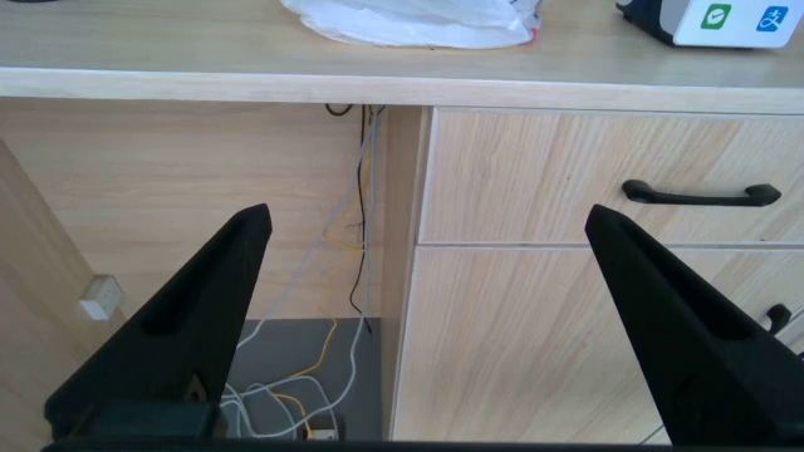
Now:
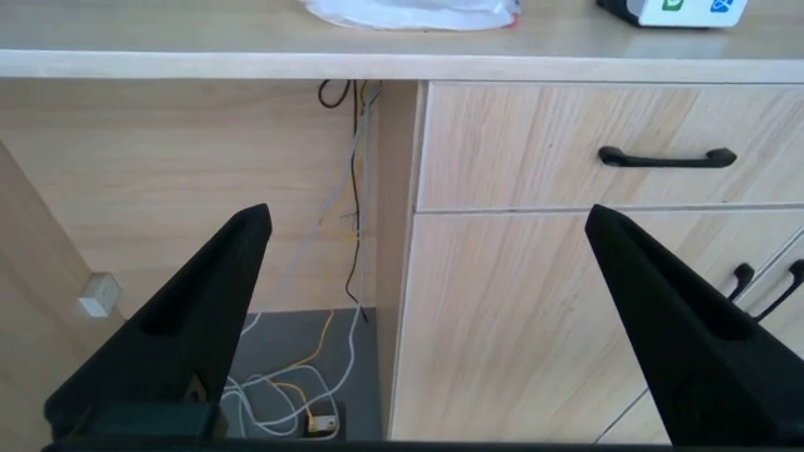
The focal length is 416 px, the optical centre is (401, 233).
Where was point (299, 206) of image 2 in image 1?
[304, 215]
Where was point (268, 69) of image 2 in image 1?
[253, 91]
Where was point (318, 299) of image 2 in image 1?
[322, 308]
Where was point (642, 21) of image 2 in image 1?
[677, 41]
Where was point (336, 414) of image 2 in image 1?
[335, 429]
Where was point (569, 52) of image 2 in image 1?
[594, 76]
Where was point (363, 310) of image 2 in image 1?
[367, 321]
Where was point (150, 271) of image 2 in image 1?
[152, 275]
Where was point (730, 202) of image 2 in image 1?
[768, 241]
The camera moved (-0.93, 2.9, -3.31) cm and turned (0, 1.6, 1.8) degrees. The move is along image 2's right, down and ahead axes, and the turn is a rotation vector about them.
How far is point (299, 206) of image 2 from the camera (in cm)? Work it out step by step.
Same point in image 1: (304, 215)
Lens distortion: small
With the camera's turn undone = (304, 215) rotated by (0, -1.6, -1.8) degrees = (291, 218)
Shift in y = 218 − 206 = 12 px
Pixels from centre = 218 − 233 = -15 px
Depth = (focal length × move down − pixels from centre × move ahead) ÷ shift = (416 × 2.9 − (-15) × (-3.31)) ÷ 12 = (1206.4 − 49.65) ÷ 12 = 1156.75 ÷ 12 = 96.4 cm
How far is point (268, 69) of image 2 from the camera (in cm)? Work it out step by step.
Same point in image 1: (253, 91)
Lens distortion: small
With the camera's turn undone = (253, 91) rotated by (0, -1.6, -1.8) degrees = (235, 94)
Shift in x = 235 − 268 = -33 px
Pixels from centre = 235 − 401 = -166 px
Depth = (focal length × move right − pixels from centre × move ahead) ÷ shift = (416 × (-0.93) − (-166) × (-3.31)) ÷ (-33) = (-386.88 − 549.46) ÷ (-33) = -936.34 ÷ (-33) = 28.4 cm
